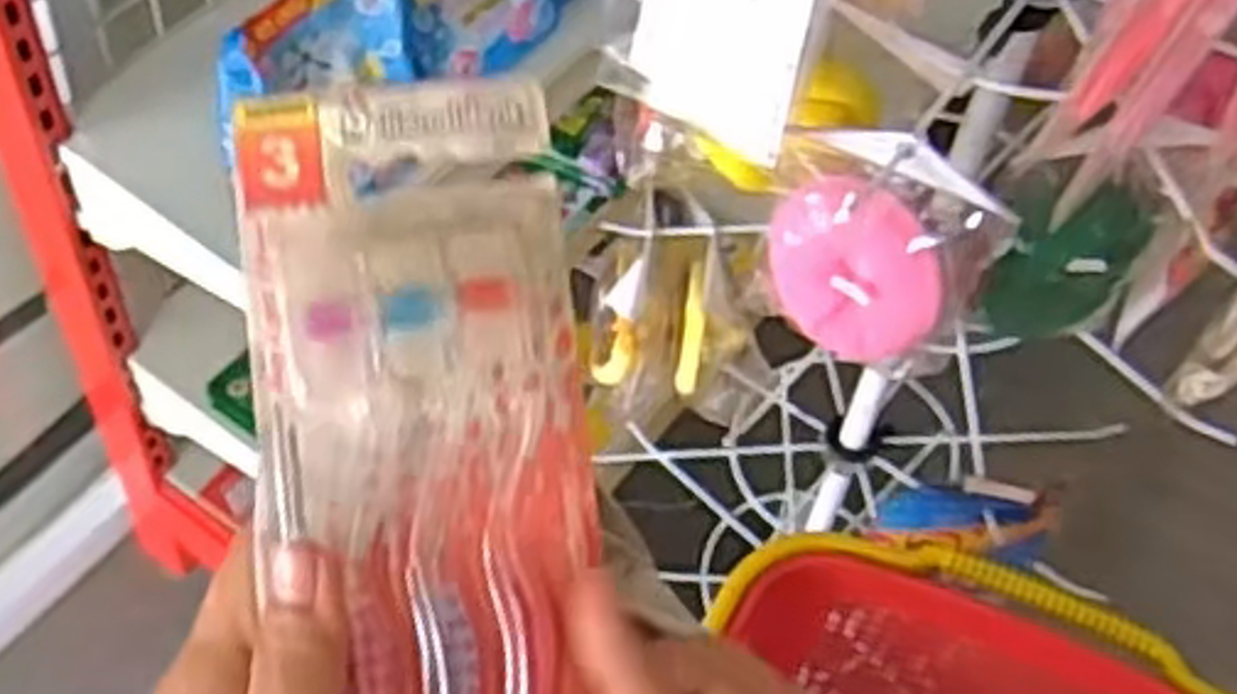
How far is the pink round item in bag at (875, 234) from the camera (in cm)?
69.1
